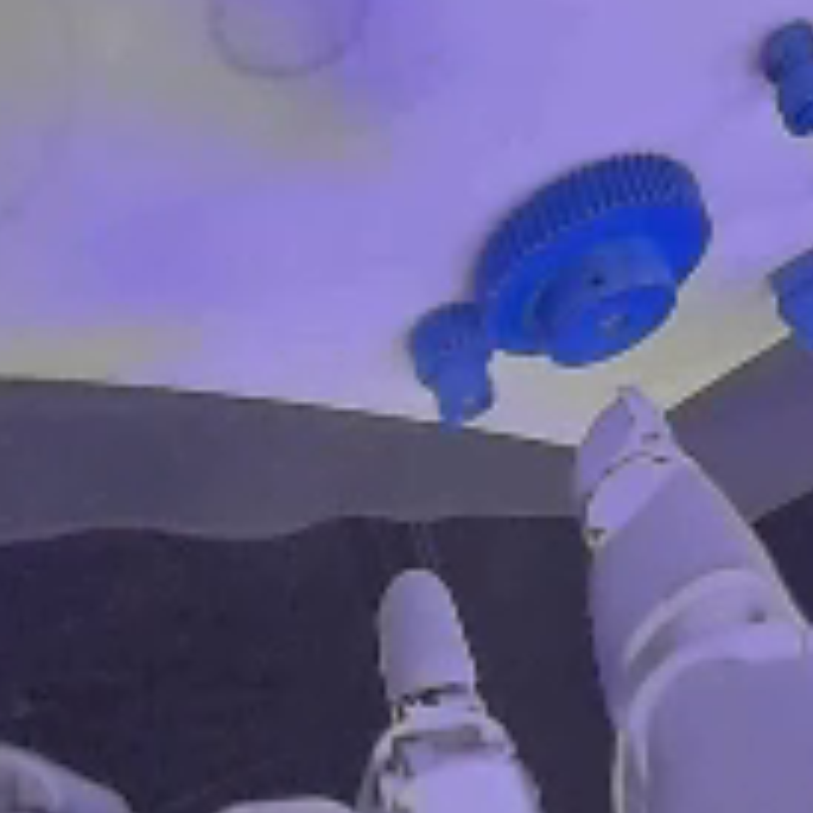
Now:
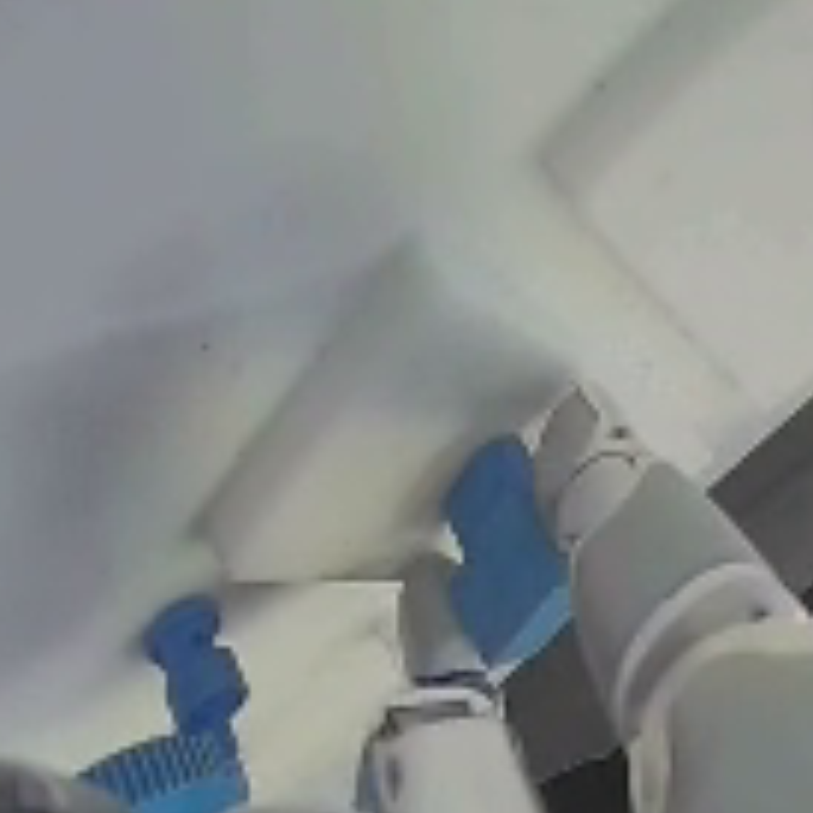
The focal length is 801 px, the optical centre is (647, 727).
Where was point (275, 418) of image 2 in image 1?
out of view
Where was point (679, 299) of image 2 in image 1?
out of view
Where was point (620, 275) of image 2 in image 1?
out of view
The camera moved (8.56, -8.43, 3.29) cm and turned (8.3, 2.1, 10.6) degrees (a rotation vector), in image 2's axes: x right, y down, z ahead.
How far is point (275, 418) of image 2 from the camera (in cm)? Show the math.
Same point in image 1: out of view, so can't triangulate
Estimated depth ≈ 10.0 cm
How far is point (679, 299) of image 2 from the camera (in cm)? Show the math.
Same point in image 1: out of view, so can't triangulate
Estimated depth ≈ 12.7 cm
